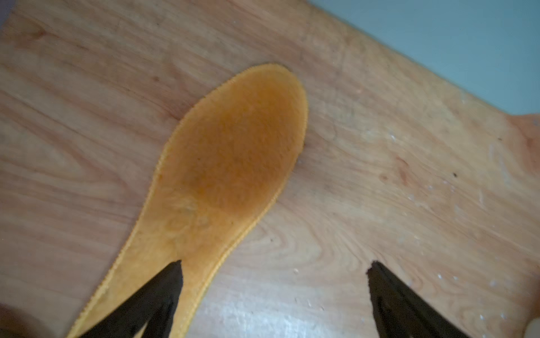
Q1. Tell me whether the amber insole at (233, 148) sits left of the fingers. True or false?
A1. true

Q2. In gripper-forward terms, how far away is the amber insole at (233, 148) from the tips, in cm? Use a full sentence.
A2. The forward distance from the fingertips along the approach axis to the amber insole at (233, 148) is 6.4cm.

